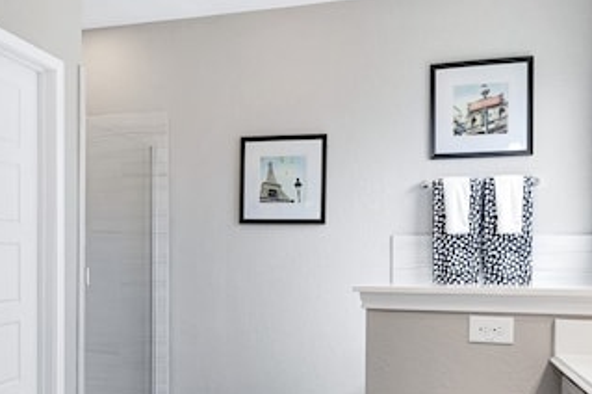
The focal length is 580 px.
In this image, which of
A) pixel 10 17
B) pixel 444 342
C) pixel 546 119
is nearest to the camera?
pixel 444 342

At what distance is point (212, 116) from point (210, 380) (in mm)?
1704

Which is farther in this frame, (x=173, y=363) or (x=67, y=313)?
(x=173, y=363)

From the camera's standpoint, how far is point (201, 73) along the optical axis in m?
3.83

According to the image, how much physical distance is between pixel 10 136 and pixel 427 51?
233 cm

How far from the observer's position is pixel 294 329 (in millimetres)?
3561

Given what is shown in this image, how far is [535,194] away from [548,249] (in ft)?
1.04

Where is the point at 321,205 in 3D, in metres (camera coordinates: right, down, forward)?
(0.15, 0.06, 3.58)

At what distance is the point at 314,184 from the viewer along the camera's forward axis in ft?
11.8

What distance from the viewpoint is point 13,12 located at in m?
2.52

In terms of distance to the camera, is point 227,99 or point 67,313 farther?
point 227,99

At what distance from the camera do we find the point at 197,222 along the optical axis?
148 inches

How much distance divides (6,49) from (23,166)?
1.66 feet

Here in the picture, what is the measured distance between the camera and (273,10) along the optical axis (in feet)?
12.3

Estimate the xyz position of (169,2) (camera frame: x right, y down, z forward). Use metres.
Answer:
(-0.78, -1.18, 3.64)

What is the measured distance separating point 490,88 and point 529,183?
0.59 metres

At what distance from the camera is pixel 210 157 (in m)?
3.77

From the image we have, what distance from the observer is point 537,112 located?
3350mm

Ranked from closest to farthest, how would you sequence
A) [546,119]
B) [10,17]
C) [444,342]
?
[444,342], [10,17], [546,119]

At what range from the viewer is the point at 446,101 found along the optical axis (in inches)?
137

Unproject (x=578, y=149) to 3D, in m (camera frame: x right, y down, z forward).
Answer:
(1.54, -0.25, 3.30)

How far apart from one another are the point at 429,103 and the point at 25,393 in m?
2.66

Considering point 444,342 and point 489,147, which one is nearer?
point 444,342
